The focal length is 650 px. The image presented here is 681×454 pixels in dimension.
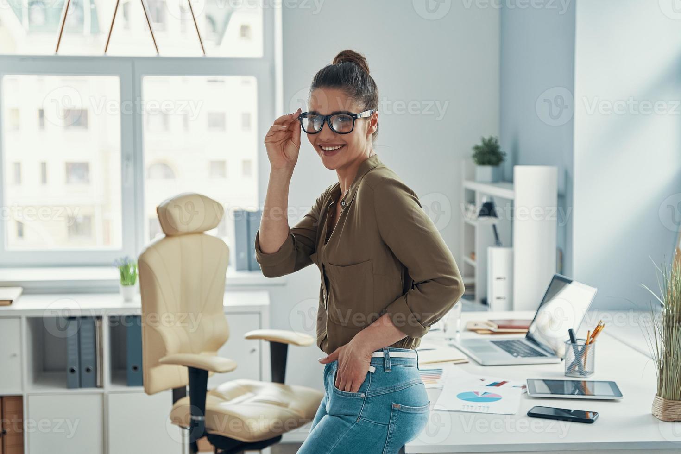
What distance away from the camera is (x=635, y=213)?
2482 mm

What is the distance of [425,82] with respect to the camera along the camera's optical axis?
323 centimetres

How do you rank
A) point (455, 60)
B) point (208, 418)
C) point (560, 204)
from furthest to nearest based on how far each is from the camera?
point (455, 60)
point (560, 204)
point (208, 418)

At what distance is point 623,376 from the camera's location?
178 centimetres

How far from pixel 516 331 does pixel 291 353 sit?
129cm

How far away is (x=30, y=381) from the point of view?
113 inches

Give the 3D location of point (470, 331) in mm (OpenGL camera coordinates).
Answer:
(464, -373, -2328)

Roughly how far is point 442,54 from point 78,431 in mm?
2440

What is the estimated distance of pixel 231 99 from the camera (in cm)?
346

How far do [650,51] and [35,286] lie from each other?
2.86 metres

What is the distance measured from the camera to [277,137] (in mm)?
1388

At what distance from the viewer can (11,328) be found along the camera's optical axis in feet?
9.22

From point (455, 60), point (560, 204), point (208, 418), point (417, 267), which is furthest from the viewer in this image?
point (455, 60)

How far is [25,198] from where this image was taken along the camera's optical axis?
3.43m

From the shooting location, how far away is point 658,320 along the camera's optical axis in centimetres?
177

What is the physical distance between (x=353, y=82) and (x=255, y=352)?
1872 millimetres

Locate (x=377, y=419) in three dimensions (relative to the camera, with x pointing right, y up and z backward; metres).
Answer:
(0.07, -0.36, -1.21)

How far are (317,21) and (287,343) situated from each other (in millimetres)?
1564

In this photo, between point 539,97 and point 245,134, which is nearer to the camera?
point 539,97

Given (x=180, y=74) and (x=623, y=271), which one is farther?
(x=180, y=74)

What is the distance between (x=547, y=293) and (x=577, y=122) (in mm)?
695

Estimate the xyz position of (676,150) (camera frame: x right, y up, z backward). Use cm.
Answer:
(127, 29, -246)

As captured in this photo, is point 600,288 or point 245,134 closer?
point 600,288
